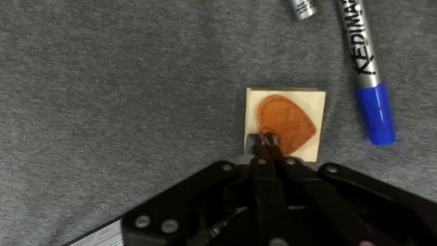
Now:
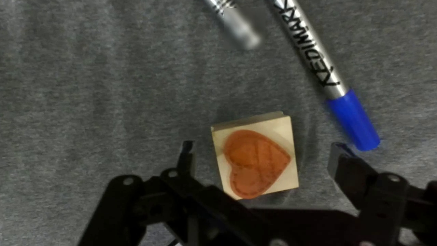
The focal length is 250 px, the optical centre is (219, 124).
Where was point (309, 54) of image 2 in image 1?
[355, 38]
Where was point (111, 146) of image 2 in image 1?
[150, 80]
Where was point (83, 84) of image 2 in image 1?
[140, 15]
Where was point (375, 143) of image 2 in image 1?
[391, 140]
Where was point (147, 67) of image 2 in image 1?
[204, 14]
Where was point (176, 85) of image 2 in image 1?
[225, 38]
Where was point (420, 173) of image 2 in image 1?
[421, 183]
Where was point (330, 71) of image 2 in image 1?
[370, 59]
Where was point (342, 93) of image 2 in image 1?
[374, 84]
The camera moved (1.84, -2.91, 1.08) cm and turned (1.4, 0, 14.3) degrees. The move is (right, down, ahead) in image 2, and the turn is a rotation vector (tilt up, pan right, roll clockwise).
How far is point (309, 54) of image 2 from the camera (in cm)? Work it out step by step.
In image 1: (355, 38)
Lens distortion: small
Without the rotation = (355, 38) rotated by (-1.4, 0, -14.3) degrees = (329, 14)
Shift in y = 14 - 54 = -40 px
Pixels from centre = 14 - 124 = -110 px
Depth = (focal length · move down - pixels from centre · move ahead) / shift = (250 · (-2.91) - (-110) · 1.08) / (-40) = (-727.5 - (-118.8)) / (-40) = -608.7 / (-40) = 15.2 cm
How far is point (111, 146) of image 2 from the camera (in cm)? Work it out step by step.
In image 1: (150, 80)
Lens distortion: small
Without the rotation = (150, 80) rotated by (-1.4, 0, -14.3) degrees = (142, 105)
Shift in y = 105 - 146 = -41 px
Pixels from centre = 105 - 124 = -19 px
Depth = (focal length · move down - pixels from centre · move ahead) / shift = (250 · (-2.91) - (-19) · 1.08) / (-41) = (-727.5 - (-20.52)) / (-41) = -706.98 / (-41) = 17.2 cm
